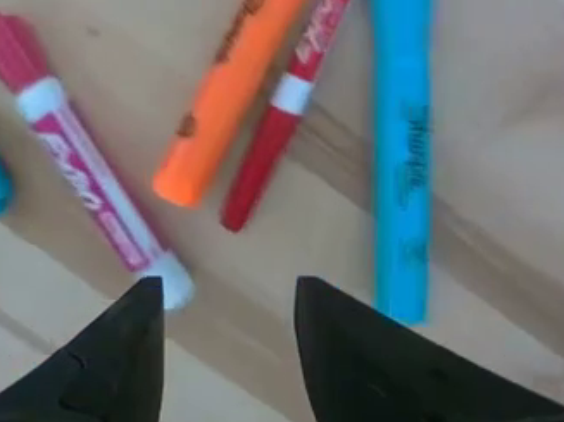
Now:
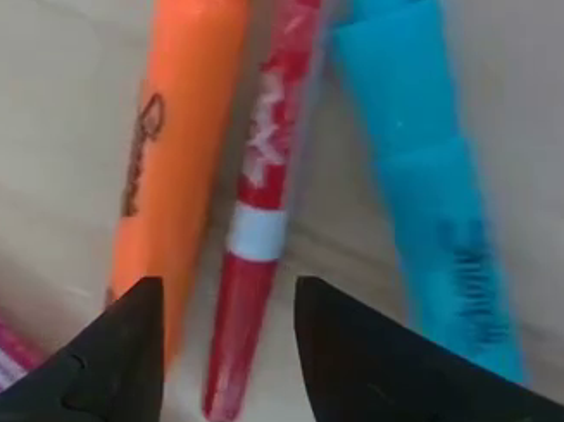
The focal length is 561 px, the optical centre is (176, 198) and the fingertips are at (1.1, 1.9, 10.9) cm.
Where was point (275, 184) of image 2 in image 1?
[314, 64]
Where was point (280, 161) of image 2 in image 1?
[320, 49]
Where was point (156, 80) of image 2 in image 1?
out of view
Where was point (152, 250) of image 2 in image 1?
[229, 87]
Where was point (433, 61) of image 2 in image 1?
[423, 3]
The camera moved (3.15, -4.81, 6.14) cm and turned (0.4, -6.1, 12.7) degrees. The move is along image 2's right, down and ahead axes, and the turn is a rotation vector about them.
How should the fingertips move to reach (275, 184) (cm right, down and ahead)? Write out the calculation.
Match in image 1: (314, 64)
Lens distortion: small
Corrected for the turn = (314, 64) rotated by (-0.4, 6.1, -12.7) degrees = (345, 30)
Disparity in y = 30 - 184 = -154 px
Pixels from centre = 30 - 198 = -168 px
Depth = (focal length × move down - pixels from centre × move ahead) / disparity = (561 × (-4.81) - (-168) × 6.14) / (-154) = (-2698.41 - (-1031.52)) / (-154) = -1666.89 / (-154) = 10.8 cm
Right of the camera = (x - centre x) × depth / focal length = (275 - 176) × 10.8 / 561 = 1.9 cm
Down from the camera = (y - centre y) × depth / focal length = (184 - 198) × 10.8 / 561 = -0.3 cm
Offset = (right, down, depth) - fingertips = (1.9, -0.3, 10.8) - (1.1, 1.9, 10.9) = (0.8, -2.2, -0.1) cm
Between the fingers? no
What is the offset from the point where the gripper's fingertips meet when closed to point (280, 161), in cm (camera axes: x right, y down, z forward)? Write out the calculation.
Match in image 1: (320, 49)
Lens distortion: small
Corrected for the turn = (320, 49) rotated by (-0.4, 6.1, -12.7) degrees = (347, 13)
Disparity in y = 13 - 161 = -148 px
Pixels from centre = 13 - 198 = -185 px
Depth = (focal length × move down - pixels from centre × move ahead) / disparity = (561 × (-4.81) - (-185) × 6.14) / (-148) = (-2698.41 - (-1135.9)) / (-148) = -1562.51 / (-148) = 10.6 cm
Right of the camera = (x - centre x) × depth / focal length = (280 - 176) × 10.6 / 561 = 2.0 cm
Down from the camera = (y - centre y) × depth / focal length = (161 - 198) × 10.6 / 561 = -0.7 cm
Offset = (right, down, depth) - fingertips = (2.0, -0.7, 10.6) - (1.1, 1.9, 10.9) = (0.9, -2.6, -0.3) cm
Between the fingers? no
